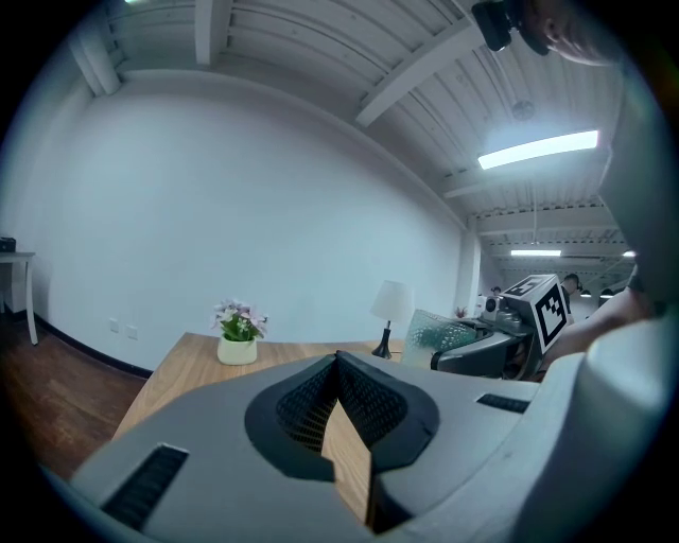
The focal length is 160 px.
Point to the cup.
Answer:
(436, 332)

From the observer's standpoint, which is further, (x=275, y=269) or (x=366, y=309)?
(x=366, y=309)

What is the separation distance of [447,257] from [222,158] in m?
2.702

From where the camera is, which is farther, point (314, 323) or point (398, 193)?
point (398, 193)

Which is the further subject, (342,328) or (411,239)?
(411,239)

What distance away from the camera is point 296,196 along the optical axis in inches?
41.90

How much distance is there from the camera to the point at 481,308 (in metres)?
2.325

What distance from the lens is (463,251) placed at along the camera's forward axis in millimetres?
2286

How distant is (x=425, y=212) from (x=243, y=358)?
2.103m

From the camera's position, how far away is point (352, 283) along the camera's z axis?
1.304m

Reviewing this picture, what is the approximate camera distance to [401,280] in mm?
1567

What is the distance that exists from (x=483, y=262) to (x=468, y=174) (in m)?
2.342

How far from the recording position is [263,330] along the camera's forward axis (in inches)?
15.93

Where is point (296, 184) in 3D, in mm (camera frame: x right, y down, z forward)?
(-302, -609, 1054)

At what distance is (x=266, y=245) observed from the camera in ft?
3.287

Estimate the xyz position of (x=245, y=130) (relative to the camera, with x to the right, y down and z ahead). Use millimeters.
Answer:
(-688, -1022, 864)

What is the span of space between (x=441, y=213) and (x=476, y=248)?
1.067 metres

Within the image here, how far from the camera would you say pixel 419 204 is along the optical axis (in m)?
1.667
